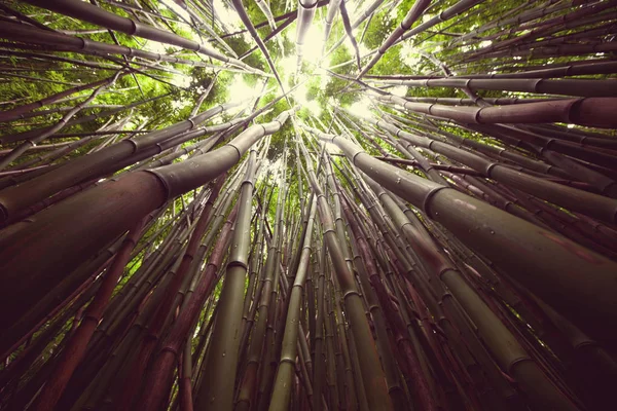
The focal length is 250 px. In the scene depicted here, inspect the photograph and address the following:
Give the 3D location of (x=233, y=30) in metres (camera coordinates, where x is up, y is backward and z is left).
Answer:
(2.07, -3.01, 0.88)

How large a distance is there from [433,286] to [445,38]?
292cm

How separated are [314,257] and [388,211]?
3.08 feet

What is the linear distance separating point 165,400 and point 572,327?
5.25 feet

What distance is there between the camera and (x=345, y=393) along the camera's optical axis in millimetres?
1362

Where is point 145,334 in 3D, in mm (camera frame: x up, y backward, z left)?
(-530, -1047, 670)

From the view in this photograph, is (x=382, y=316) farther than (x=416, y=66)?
No

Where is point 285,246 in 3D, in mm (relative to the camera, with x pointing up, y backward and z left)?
(-373, -2336, 212)

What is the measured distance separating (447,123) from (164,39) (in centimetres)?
276

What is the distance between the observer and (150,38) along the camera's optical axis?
3.94 feet

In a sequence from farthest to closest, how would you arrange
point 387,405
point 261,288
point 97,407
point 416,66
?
point 416,66 > point 261,288 > point 97,407 > point 387,405

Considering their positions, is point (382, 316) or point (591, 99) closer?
point (591, 99)

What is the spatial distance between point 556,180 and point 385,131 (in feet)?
4.85

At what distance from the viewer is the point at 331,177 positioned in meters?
2.19

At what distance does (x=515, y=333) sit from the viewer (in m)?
1.52

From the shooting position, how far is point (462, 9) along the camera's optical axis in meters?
1.31

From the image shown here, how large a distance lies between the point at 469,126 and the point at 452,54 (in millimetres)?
1394

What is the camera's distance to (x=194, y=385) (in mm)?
1503

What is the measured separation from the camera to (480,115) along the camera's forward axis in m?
1.22

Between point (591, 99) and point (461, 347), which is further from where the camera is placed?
point (461, 347)

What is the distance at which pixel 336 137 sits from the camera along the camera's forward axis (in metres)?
1.72

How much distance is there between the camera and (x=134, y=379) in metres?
0.82

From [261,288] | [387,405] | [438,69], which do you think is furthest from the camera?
[438,69]
